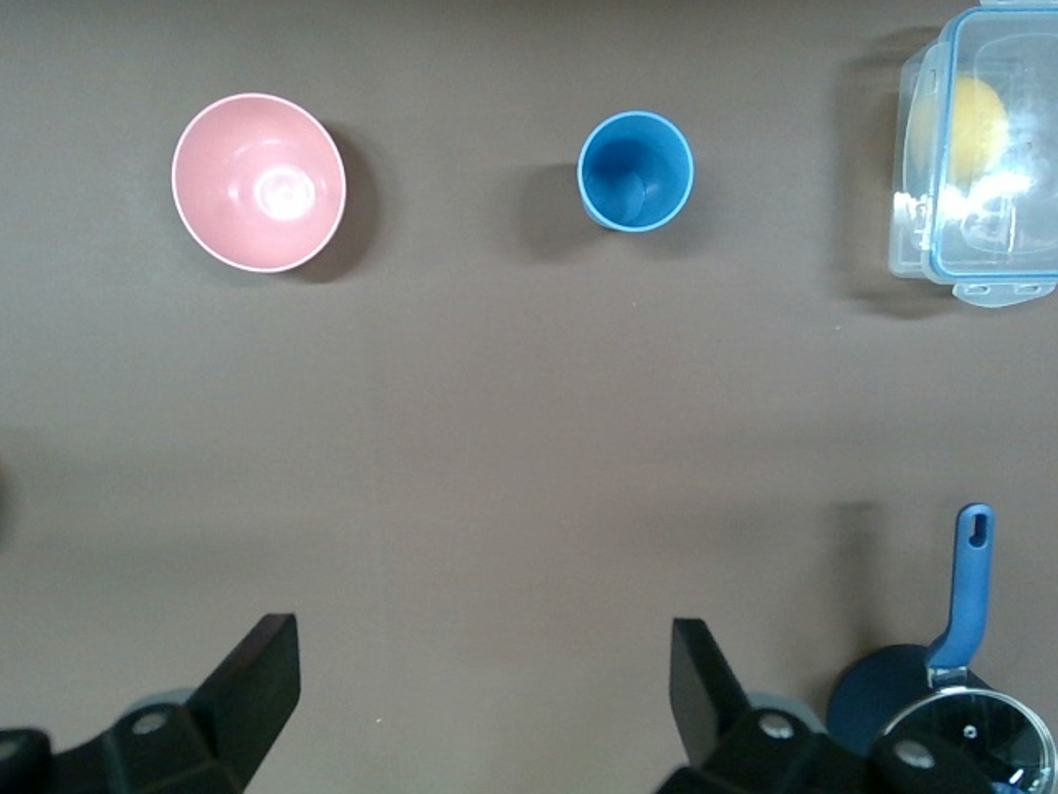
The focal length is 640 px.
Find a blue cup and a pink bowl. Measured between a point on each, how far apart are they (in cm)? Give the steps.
Blue cup: at (637, 161), depth ≈ 53.5 cm
Pink bowl: at (258, 174), depth ≈ 54.3 cm
Difference in the image plane ≈ 32.2 cm
Depth difference = 54.3 - 53.5 = 0.8 cm
Straight-line distance = √(difference in the image plane² + depth difference²) = √(32.2² + 0.8²) = 32.2 cm
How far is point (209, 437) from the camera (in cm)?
58.5
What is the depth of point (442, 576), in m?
0.61
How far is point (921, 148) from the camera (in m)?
0.52
